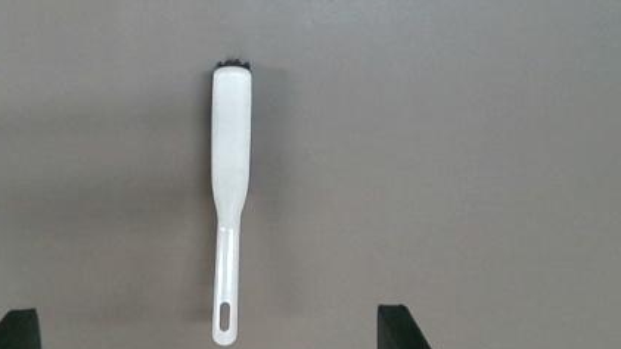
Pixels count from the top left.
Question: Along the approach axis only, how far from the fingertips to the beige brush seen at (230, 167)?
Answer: About 0.406 m along the axis.

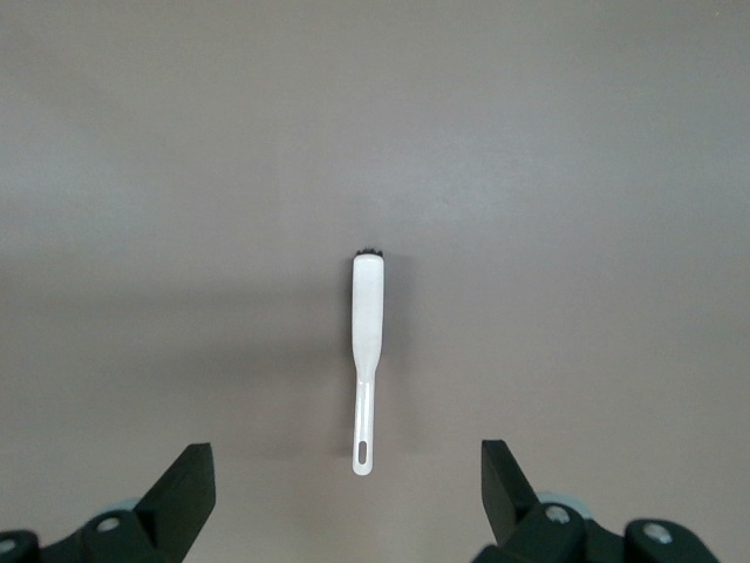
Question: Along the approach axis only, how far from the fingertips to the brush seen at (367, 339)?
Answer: About 0.409 m along the axis.

